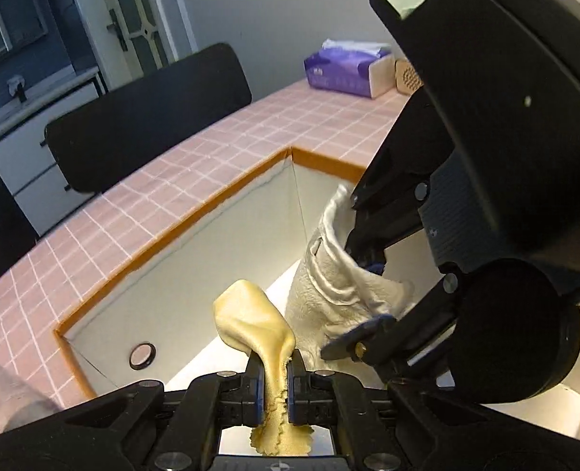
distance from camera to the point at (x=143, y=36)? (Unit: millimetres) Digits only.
1338
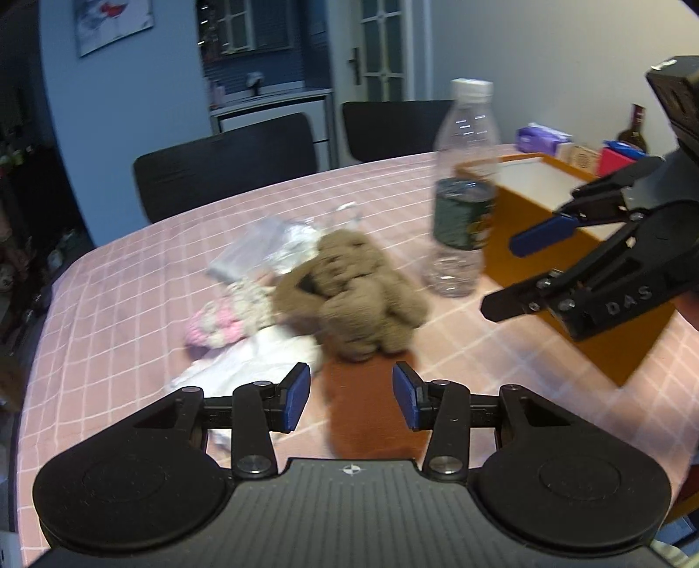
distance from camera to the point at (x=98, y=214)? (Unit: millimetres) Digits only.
1512
